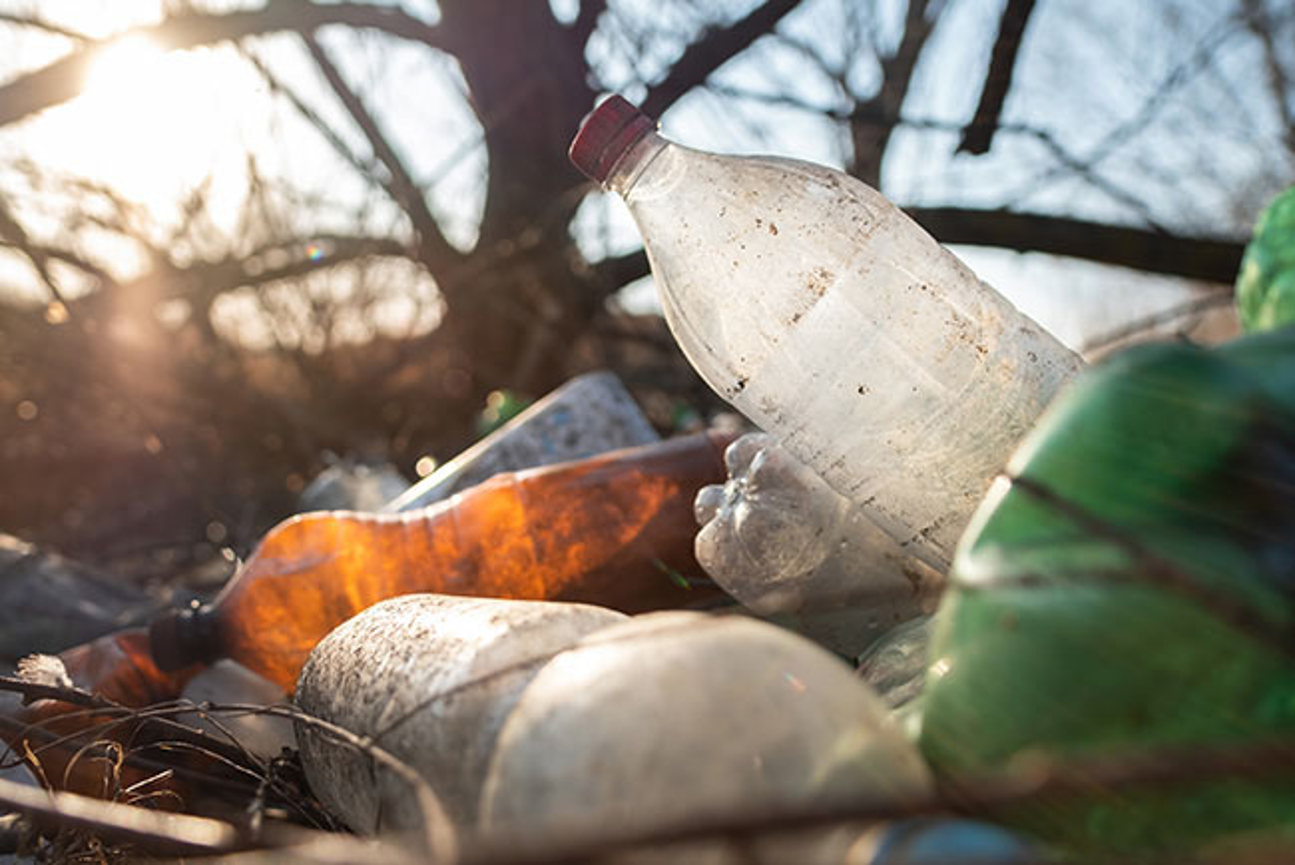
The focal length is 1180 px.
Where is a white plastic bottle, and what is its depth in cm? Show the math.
Pixel: (835, 323)
Opposite edges: (588, 120), (1003, 463)
Size in pixels = √((1003 − 588)² + (463 − 120)²) = 538 px
Real size ≈ 21.7 cm
Depth = focal length × real size ÷ size in pixels = 1180 × 21.7 ÷ 538 = 47.6 cm
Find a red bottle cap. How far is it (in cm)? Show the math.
Pixel: (608, 136)
Opposite edges: (580, 170), (634, 108)
Size in pixels = √((634 − 580)² + (170 − 108)²) = 82 px
Real size ≈ 3.2 cm
Depth = focal length × real size ÷ size in pixels = 1180 × 3.2 ÷ 82 = 46.0 cm
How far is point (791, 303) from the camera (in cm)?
48.3
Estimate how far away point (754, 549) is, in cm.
50.3
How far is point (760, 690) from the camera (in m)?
0.29
